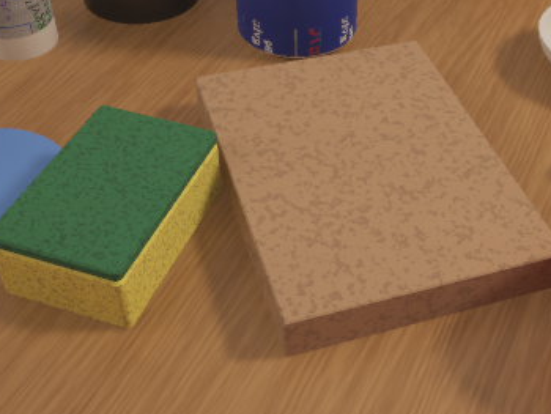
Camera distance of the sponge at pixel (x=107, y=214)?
Roughly 36.3 centimeters from the viewpoint.
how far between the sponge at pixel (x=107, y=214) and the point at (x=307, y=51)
Just about 18.7 centimeters.
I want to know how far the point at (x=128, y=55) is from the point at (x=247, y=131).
Just about 12.8 centimeters.
